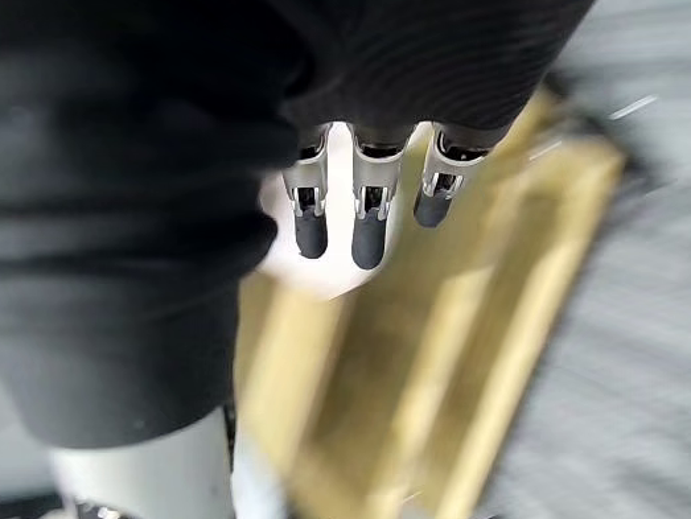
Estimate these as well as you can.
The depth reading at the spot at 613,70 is 548 mm.
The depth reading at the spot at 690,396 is 449 mm.
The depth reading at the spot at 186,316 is 53 mm.
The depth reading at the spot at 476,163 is 126 mm.
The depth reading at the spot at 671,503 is 444 mm.
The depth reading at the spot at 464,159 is 123 mm.
